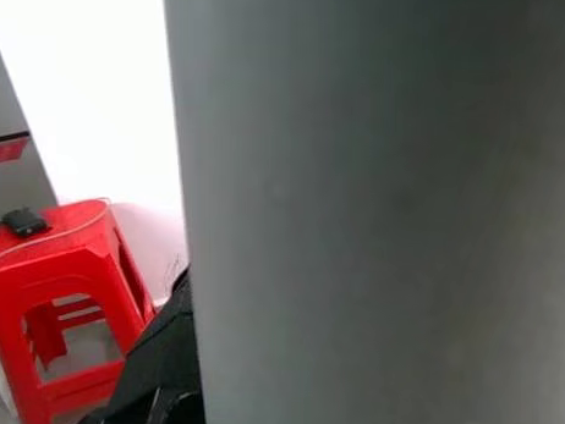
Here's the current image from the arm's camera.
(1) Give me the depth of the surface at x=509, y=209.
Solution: 4.3 centimetres.
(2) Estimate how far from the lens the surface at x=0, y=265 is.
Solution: 89.2 centimetres.
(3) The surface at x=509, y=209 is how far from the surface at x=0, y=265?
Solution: 100.3 centimetres.
